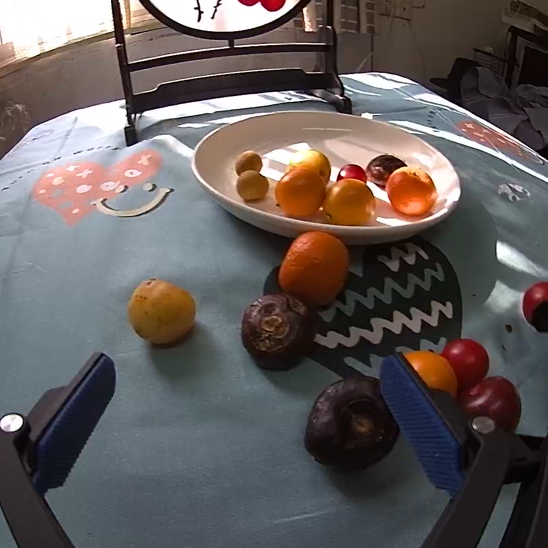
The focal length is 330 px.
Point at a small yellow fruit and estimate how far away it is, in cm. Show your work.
Pixel: (161, 311)
Endpoints: (130, 298), (191, 327)
Size in pixels = √((191 − 130)² + (327 − 298)²) = 68 px
Real size ≈ 3.9 cm
Depth = focal length × real size ÷ size in pixels = 330 × 3.9 ÷ 68 = 18.9 cm
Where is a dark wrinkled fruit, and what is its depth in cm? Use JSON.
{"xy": [352, 430], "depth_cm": 12.6}
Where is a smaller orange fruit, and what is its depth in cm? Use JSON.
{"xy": [411, 192], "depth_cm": 24.1}
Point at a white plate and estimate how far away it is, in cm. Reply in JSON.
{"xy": [346, 139], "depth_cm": 37.9}
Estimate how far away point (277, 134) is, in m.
0.380
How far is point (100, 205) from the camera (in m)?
0.299
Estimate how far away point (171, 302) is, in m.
0.178
